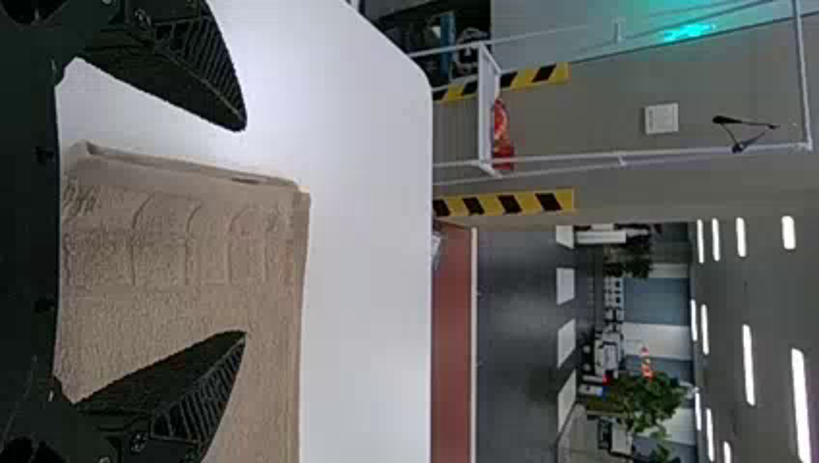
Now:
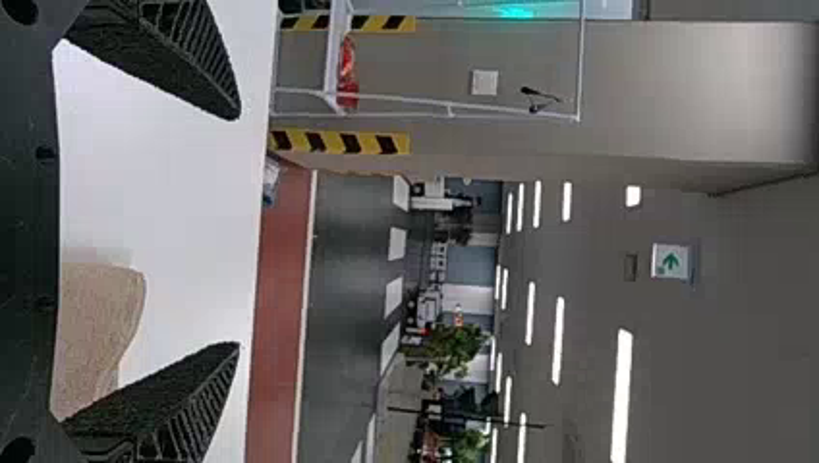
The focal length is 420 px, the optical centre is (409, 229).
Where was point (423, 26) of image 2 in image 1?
[579, 70]
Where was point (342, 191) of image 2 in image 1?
[503, 241]
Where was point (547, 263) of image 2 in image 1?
[766, 302]
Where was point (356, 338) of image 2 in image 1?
[530, 391]
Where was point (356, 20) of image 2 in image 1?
[504, 79]
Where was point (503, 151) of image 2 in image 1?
[695, 195]
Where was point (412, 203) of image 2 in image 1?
[577, 239]
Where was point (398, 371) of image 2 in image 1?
[579, 426]
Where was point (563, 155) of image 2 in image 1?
[786, 191]
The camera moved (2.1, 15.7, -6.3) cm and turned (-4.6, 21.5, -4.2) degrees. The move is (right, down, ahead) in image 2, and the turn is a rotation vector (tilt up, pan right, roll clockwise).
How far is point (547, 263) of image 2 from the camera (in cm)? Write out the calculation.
In image 1: (766, 302)
Lens distortion: small
Without the rotation = (766, 302) rotated by (4.6, -21.5, 4.2) degrees = (547, 272)
Shift in y = 272 - 263 = 9 px, too small to triangulate
Depth by eye ≈ 739.0 cm
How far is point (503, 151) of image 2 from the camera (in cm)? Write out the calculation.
In image 1: (695, 195)
Lens distortion: small
Without the rotation = (695, 195) rotated by (4.6, -21.5, 4.2) degrees = (508, 181)
Shift in y = 181 - 151 = 30 px
Pixels from centre = 181 - 229 = -48 px
Depth = (focal length · move down - pixels from centre · move ahead) / shift = (420 · 15.7 - (-48) · (-6.3)) / 30 = (6594 - 302.4) / 30 = 6291.6 / 30 = 209.7 cm
